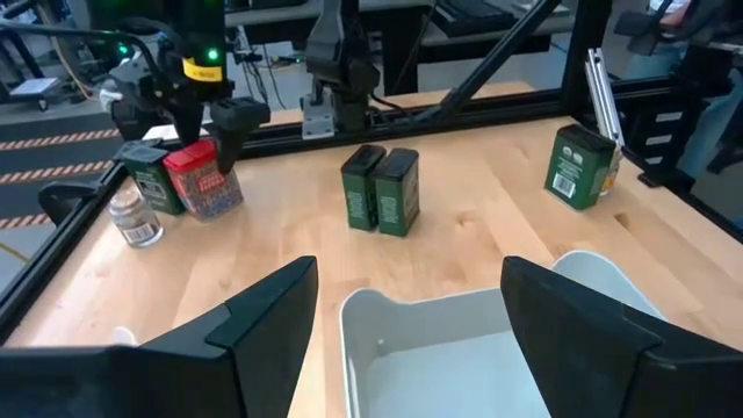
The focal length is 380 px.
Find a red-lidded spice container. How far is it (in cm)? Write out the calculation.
Location: (210, 193)
Endpoints: (188, 146), (221, 213)
Apparent size = sqrt((221 - 188)^2 + (213 - 146)^2) = 75 px
True size ≈ 8.9 cm
Depth = focal length * true size / apparent size = 380 * 8.9 / 75 = 45.1 cm
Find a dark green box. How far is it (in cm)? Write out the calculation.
Location: (582, 150)
Endpoints: (564, 201), (589, 131)
Apparent size = sqrt((589 - 564)^2 + (201 - 131)^2) = 74 px
True size ≈ 8.3 cm
Depth = focal length * true size / apparent size = 380 * 8.3 / 74 = 42.6 cm
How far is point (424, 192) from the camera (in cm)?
48.4
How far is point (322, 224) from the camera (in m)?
0.448
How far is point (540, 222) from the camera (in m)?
0.421
